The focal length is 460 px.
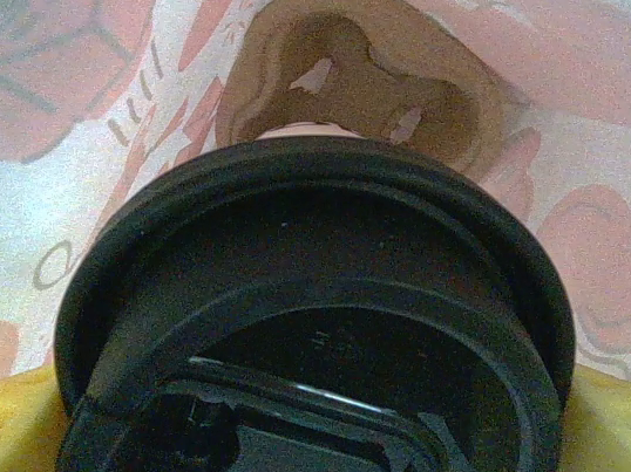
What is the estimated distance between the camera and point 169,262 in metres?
0.072

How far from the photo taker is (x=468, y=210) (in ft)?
0.242

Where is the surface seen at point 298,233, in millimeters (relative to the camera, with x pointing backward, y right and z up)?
(-67, -2, 0)

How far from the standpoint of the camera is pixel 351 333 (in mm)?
73

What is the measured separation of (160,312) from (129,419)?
1.6cm

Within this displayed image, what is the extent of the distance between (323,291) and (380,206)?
0.020m

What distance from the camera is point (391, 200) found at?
0.073 metres

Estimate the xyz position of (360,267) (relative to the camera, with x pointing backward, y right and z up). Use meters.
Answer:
(-0.063, 0.006, -0.004)

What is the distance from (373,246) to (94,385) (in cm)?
4.5

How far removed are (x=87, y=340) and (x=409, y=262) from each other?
5.7cm

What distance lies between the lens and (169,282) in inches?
2.74

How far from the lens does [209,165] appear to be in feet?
0.236

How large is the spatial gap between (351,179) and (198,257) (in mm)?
26

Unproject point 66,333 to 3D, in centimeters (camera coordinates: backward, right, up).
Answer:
(-7.8, -4.3, -1.7)

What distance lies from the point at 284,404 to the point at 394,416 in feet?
0.060

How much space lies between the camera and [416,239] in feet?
0.232

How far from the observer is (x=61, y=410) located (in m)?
0.078

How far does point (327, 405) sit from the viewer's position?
0.074 metres
